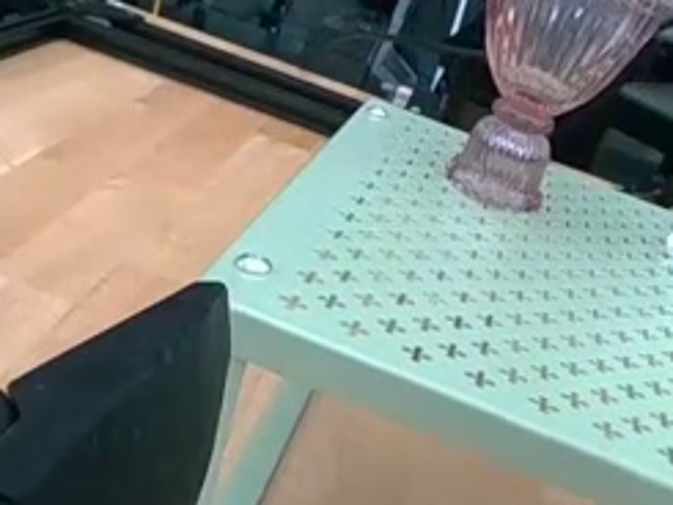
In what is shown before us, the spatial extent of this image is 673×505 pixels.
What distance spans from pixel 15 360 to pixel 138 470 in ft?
1.06

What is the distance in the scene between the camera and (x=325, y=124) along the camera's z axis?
2.507 feet

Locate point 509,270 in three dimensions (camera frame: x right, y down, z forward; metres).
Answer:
(0.054, 0.005, 0.276)

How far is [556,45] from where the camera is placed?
11.37 inches

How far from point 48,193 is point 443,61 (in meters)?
0.39

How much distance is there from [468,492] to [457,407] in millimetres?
215

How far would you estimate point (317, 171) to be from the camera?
300 millimetres

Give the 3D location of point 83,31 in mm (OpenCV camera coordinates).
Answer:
(-220, -193, 771)

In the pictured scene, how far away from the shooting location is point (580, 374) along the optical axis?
0.23 m

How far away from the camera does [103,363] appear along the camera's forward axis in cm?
8.3

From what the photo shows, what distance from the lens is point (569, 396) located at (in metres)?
0.22

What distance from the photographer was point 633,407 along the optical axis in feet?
0.73

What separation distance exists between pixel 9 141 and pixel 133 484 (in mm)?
522

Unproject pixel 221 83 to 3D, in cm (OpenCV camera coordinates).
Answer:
(-10.0, -14.8, 77.1)

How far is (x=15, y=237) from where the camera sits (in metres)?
0.47

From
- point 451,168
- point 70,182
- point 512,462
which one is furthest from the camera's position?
point 70,182

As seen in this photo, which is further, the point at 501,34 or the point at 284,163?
the point at 284,163

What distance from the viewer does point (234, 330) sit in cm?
20.8

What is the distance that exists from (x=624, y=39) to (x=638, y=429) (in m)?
0.14

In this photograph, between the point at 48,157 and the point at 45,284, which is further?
the point at 48,157

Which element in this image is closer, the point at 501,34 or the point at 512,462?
the point at 512,462

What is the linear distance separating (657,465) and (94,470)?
163 millimetres

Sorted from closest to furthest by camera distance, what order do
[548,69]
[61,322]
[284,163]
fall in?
[548,69], [61,322], [284,163]
